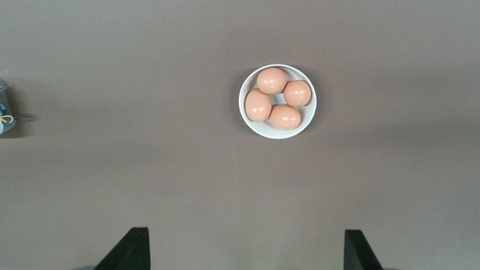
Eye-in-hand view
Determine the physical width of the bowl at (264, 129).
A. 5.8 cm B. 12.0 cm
B.
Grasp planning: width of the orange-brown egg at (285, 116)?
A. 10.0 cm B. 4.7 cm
B.
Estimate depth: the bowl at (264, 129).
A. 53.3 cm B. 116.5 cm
A.
